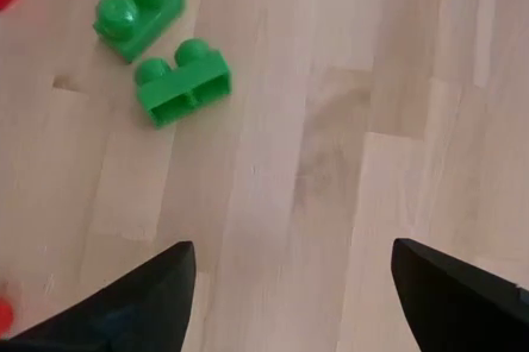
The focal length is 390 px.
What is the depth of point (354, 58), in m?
0.30
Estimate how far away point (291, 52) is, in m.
0.30
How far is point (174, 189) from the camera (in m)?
0.28
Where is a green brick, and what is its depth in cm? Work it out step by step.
Pixel: (175, 92)
Edges: (139, 101), (223, 59)
Span in the image = sqrt((223 - 139)**2 + (101 - 59)**2) = 94 px
Real span ~ 6.2 cm
Distance from the camera = focal length * real span / span in the image = 390 * 6.2 / 94 = 25.7 cm
